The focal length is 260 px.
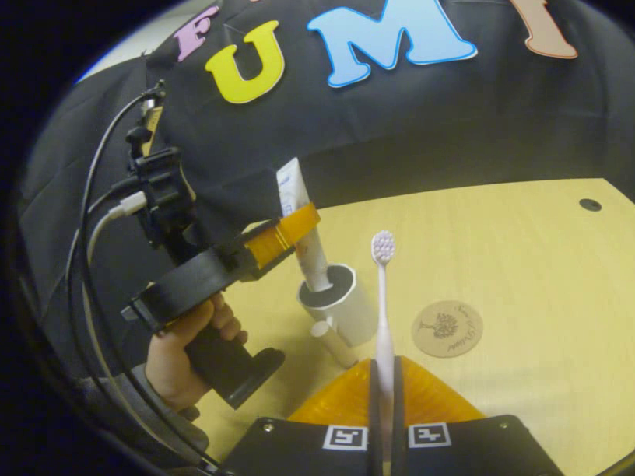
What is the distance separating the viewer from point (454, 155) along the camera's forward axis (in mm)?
493

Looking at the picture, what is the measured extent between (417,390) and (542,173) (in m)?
0.625

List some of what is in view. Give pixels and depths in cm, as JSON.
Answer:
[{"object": "cup", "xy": [344, 308], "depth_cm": 23.5}, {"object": "wooden desktop", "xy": [548, 281], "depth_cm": 21.4}]

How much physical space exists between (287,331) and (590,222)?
1.871ft

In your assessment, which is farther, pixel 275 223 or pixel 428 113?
pixel 428 113

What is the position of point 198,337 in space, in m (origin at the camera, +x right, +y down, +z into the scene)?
(-0.102, 0.084, 0.172)

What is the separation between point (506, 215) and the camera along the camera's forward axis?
0.370 meters

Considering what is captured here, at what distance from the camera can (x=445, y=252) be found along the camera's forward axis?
0.359 m

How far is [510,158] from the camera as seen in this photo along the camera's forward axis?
1.383 ft

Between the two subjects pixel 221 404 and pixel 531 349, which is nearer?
pixel 531 349

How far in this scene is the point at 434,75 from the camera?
0.386m

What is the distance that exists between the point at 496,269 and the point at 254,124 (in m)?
0.771

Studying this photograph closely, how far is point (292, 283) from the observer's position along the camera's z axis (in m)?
0.483

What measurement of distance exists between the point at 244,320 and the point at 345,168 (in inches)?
19.28

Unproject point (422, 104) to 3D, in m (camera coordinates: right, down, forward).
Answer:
(0.205, -0.345, 0.449)

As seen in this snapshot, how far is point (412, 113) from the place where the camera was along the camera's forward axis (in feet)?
1.561

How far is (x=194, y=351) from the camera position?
16.2 centimetres

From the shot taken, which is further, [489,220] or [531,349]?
[489,220]
